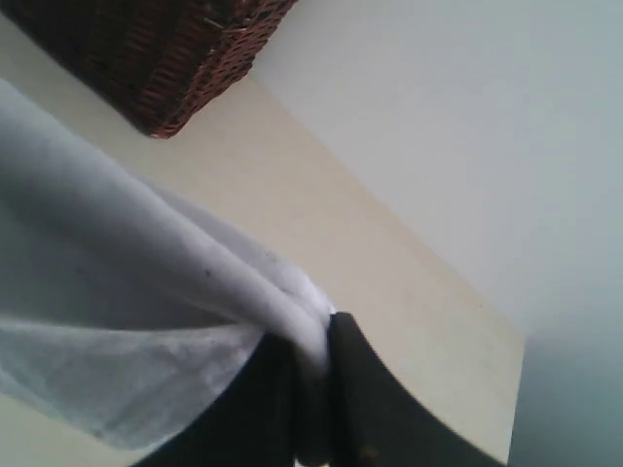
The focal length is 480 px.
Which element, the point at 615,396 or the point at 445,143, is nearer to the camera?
the point at 445,143

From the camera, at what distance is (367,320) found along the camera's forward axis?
647 mm

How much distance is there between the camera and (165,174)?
59.2 centimetres

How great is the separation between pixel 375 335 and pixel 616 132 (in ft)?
1.25

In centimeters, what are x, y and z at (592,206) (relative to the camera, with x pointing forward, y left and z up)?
(62.5, -36.4, 0.9)

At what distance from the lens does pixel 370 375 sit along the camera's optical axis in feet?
0.29

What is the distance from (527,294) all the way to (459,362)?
16.3 cm

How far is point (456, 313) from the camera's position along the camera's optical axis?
0.75m

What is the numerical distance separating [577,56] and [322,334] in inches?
22.03

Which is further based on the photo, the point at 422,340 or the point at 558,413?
the point at 558,413

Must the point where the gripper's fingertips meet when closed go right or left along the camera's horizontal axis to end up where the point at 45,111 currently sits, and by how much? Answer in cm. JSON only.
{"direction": "left", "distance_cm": 29.8}

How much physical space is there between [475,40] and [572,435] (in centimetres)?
75.5

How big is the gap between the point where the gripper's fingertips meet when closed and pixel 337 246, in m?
0.57

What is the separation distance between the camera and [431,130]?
67.2cm

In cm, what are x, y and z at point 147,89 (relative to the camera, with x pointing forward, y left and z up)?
(55.7, 18.8, 14.3)

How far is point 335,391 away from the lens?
8.1cm

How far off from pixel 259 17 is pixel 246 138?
0.706ft

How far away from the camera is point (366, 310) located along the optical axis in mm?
656

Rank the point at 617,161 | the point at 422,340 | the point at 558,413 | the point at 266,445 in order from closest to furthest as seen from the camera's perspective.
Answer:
the point at 266,445 < the point at 617,161 < the point at 422,340 < the point at 558,413

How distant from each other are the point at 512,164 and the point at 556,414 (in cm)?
52.8

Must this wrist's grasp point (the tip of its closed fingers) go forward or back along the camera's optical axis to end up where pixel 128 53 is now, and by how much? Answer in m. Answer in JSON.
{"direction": "forward", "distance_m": 0.410}

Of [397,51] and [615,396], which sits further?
[615,396]

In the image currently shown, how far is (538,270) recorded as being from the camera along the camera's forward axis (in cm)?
72.2

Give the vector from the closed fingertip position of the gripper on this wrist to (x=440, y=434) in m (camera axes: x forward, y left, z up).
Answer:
(-0.052, -0.019, 0.001)

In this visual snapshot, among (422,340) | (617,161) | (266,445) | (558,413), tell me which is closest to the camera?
(266,445)

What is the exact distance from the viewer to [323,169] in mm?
752

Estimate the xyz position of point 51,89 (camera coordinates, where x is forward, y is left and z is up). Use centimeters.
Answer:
(56.2, 30.1, 14.4)
